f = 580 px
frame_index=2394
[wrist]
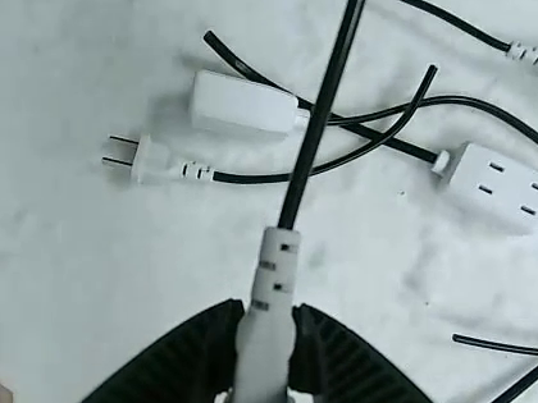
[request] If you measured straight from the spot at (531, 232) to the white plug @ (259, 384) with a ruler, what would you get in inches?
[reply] ~7.7 in
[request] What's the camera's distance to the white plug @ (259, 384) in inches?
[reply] ~4.7 in
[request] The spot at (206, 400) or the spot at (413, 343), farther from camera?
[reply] The spot at (413, 343)
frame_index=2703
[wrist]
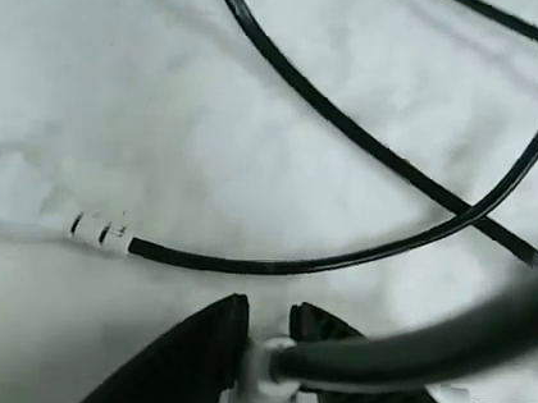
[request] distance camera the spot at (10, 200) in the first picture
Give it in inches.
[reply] ~11.8 in
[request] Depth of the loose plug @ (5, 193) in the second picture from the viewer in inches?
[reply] ~5.9 in
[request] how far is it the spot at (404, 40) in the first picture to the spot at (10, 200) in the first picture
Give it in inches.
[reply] ~8.5 in
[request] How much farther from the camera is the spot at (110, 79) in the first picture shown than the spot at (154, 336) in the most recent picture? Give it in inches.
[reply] 6.2 in
